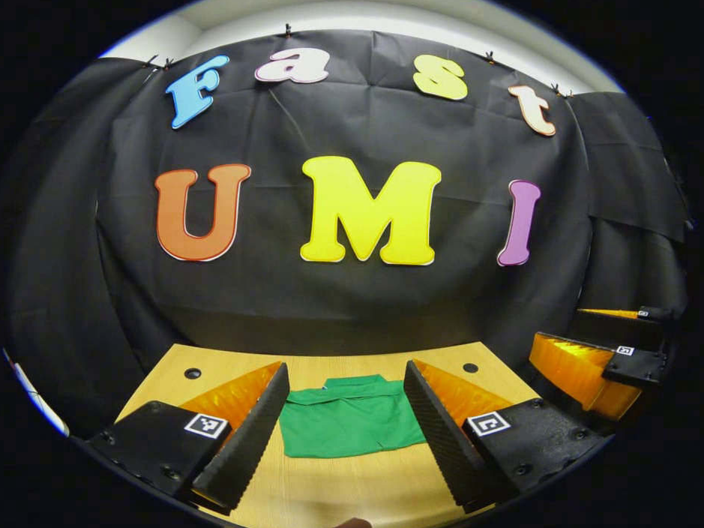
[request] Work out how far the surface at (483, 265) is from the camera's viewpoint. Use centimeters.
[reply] 63.7 centimeters, roughly.
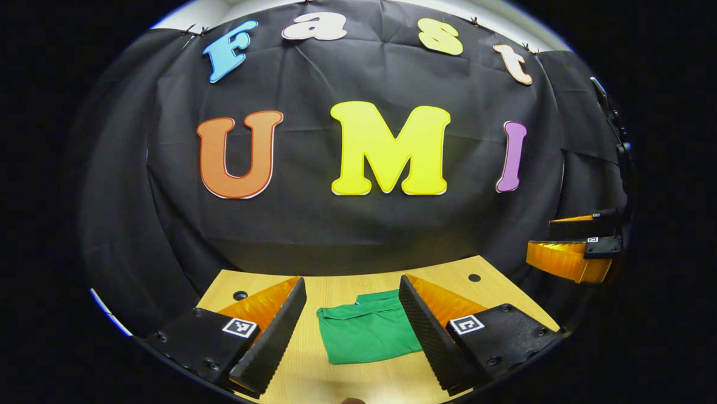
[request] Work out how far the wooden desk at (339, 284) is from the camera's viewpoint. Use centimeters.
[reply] 58.6 centimeters, roughly.
